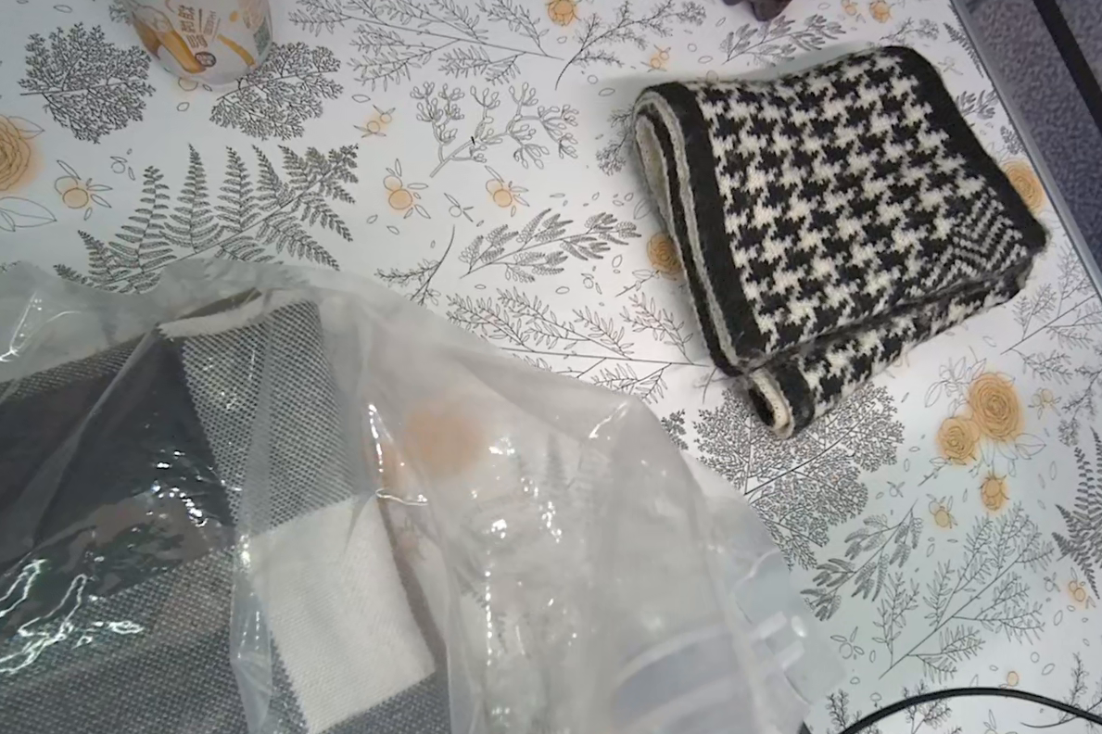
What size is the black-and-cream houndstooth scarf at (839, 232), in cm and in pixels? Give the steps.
True size ≈ 17.4 cm
Endpoints: (744, 80), (910, 344)
Size in the image = √((910 - 744)² + (344 - 80)²) = 312 px
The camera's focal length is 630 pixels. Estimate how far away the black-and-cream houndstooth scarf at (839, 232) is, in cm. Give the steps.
Distance = focal length × true size / size in the image = 630 × 17.4 / 312 = 35.1 cm
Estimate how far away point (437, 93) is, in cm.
36.4
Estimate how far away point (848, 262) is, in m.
0.352
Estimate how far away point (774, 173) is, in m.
0.354
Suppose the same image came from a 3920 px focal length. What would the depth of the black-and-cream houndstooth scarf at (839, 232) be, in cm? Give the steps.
Distance = focal length × true size / size in the image = 3920 × 17.4 / 312 = 218.6 cm
